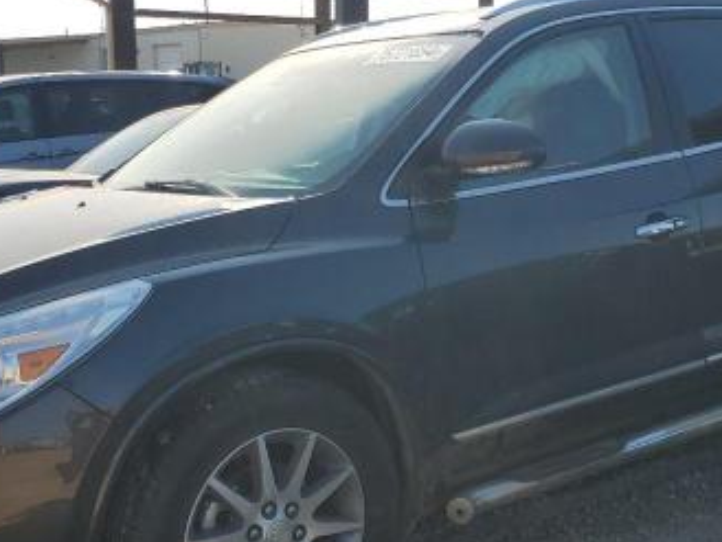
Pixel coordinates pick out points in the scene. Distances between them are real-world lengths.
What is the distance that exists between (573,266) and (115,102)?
7.47 meters

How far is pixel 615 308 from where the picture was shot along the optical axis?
369 cm

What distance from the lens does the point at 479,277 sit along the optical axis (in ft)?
11.1

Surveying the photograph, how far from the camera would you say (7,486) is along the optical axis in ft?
8.88

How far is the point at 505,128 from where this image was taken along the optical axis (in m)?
3.28

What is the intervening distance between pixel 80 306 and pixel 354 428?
82 cm

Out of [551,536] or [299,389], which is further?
[551,536]

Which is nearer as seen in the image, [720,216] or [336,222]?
[336,222]

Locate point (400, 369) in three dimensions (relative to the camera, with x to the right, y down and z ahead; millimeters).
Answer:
(112, 280, 3227)

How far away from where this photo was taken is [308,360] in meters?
3.11

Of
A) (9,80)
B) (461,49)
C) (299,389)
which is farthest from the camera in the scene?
(9,80)

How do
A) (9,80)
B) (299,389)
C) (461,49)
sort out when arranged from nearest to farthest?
(299,389) < (461,49) < (9,80)

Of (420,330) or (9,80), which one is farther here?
(9,80)

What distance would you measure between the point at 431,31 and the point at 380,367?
1267mm

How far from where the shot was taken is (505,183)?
139 inches

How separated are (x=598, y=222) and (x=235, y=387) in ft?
4.47

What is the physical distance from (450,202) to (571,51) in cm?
82

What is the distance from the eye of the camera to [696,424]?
4010mm

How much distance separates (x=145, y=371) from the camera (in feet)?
9.21

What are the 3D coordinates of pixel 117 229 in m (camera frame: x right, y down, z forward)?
(-0.66, -0.11, 3.11)

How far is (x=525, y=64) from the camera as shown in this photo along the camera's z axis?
370cm

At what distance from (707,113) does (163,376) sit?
90.5 inches

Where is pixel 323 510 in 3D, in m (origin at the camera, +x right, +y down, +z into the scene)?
(-0.10, 0.67, 3.19)
